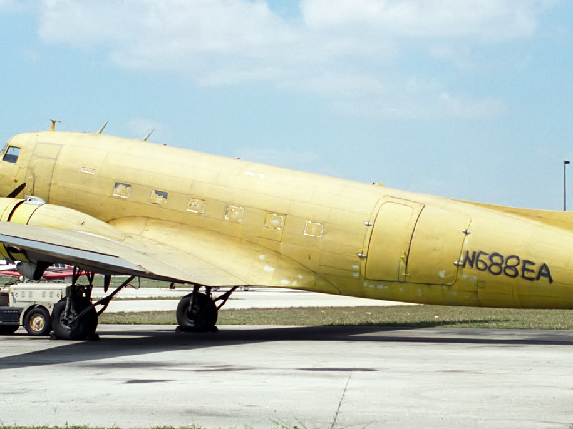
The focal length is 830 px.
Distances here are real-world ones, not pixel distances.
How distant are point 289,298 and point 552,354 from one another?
122 ft

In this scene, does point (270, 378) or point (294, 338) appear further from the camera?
point (294, 338)

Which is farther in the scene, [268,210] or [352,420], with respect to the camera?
[268,210]

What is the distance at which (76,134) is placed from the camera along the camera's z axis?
26700mm

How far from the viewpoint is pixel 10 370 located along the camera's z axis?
16.8 meters

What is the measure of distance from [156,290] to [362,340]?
54206mm

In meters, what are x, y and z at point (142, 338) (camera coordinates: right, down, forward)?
(-4.27, 3.68, 24.75)

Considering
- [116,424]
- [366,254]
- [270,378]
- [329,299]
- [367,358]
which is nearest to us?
[116,424]

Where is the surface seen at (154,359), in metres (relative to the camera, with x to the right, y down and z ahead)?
(-2.96, 3.25, 18.68)

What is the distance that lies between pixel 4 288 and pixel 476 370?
1678cm

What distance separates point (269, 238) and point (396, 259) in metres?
3.85

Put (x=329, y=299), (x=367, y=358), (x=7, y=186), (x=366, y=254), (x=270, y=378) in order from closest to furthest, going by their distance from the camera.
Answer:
(x=270, y=378) < (x=367, y=358) < (x=366, y=254) < (x=7, y=186) < (x=329, y=299)

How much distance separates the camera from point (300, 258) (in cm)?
2326

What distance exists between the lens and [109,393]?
1363 cm

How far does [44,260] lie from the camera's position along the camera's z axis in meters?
22.6

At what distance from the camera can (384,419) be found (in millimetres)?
11032

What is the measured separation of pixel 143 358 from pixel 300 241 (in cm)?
614

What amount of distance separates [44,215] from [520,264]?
42.9ft

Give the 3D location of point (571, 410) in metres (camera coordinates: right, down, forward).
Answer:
(4.00, 2.76, 11.50)

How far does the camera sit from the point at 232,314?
35994mm

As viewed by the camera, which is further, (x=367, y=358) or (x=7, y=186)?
(x=7, y=186)

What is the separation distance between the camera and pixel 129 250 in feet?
73.8

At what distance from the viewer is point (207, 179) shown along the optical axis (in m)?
24.6
